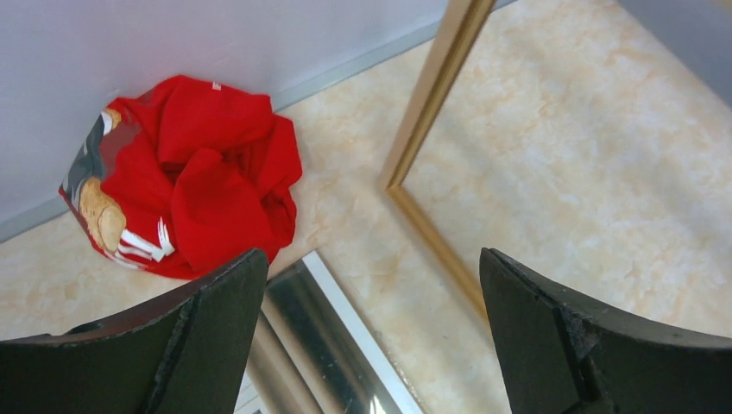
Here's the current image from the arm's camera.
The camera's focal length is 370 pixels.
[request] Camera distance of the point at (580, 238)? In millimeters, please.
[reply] 444
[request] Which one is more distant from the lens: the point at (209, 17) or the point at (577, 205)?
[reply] point at (577, 205)
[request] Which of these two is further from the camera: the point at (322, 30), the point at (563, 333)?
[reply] point at (322, 30)
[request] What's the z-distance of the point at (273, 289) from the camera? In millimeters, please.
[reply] 403
